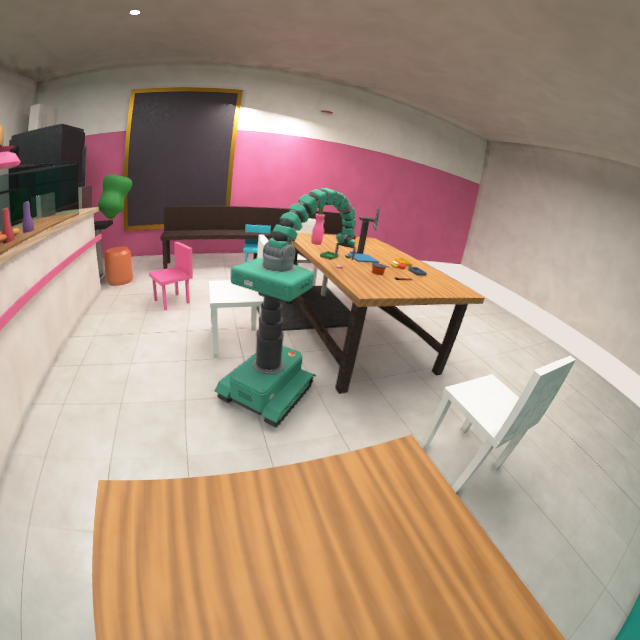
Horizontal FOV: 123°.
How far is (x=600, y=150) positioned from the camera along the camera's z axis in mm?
2740

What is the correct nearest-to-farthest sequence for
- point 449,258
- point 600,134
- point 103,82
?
point 600,134
point 103,82
point 449,258

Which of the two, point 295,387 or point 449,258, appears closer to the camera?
point 295,387

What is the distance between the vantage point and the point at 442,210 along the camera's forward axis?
582.0 cm

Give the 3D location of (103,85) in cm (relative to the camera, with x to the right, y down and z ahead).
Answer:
(-326.3, -353.5, 264.7)

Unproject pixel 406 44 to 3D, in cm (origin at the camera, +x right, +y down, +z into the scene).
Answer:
(94.9, -302.3, 219.0)

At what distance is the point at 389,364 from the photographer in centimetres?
245.8

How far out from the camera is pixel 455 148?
5186 millimetres

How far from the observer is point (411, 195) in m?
5.41

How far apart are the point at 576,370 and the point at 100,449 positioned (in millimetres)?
4672

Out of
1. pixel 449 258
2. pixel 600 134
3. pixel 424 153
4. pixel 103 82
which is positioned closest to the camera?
pixel 600 134

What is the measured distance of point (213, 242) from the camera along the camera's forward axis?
458.6 cm

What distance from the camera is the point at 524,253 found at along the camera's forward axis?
5.01 m

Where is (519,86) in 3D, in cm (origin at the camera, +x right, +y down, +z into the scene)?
(242.0, -283.2, 225.0)

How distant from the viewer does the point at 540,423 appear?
6.192 feet

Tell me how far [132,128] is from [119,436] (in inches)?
168.54

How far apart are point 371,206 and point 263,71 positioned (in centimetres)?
310.3

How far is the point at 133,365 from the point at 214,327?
0.71m

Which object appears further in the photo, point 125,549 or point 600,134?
point 600,134

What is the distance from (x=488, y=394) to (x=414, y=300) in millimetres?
712

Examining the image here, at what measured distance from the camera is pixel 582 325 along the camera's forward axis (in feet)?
12.77

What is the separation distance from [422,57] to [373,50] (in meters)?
0.59

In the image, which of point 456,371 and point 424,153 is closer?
point 456,371
